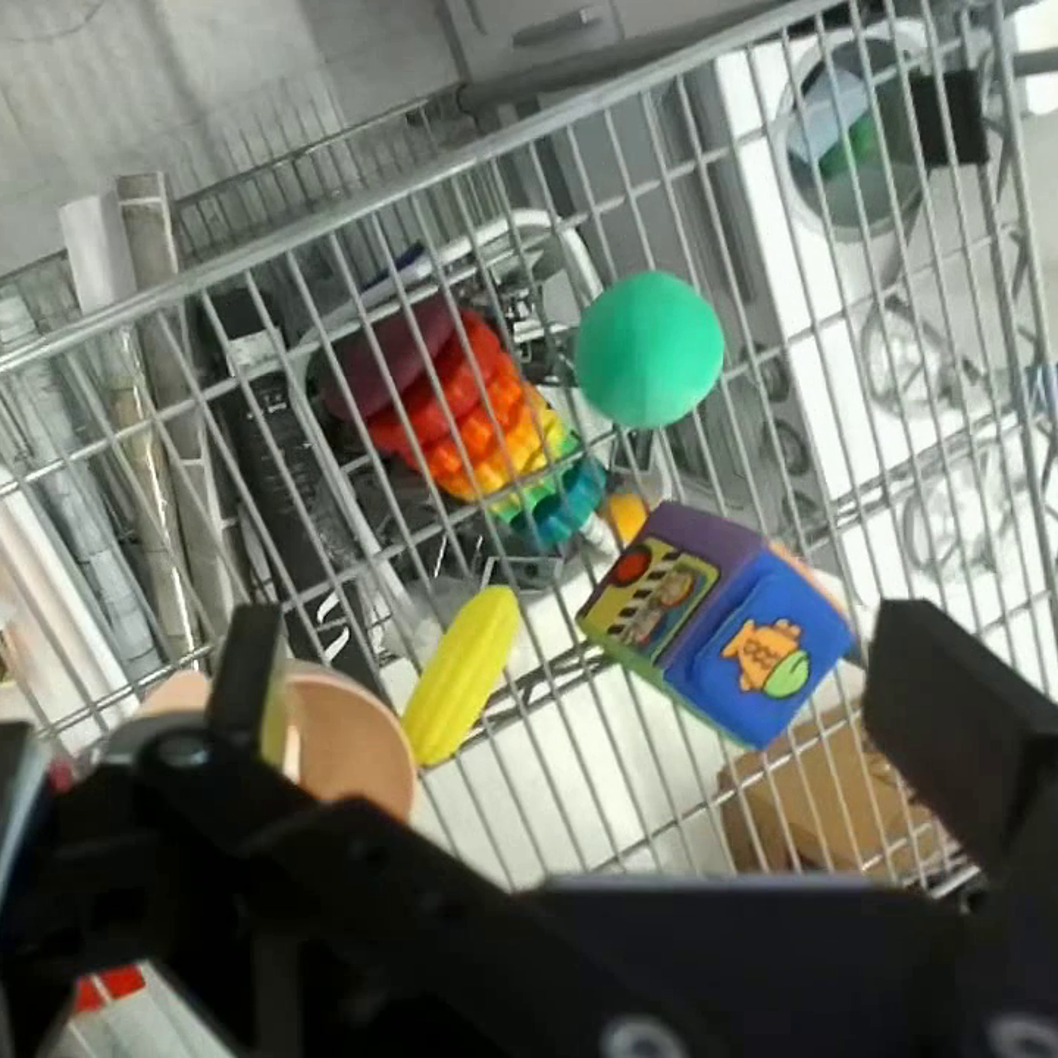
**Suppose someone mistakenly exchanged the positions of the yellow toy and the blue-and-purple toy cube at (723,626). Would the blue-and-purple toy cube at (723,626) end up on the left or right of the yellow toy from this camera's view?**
left

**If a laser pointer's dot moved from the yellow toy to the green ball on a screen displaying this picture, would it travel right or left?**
right

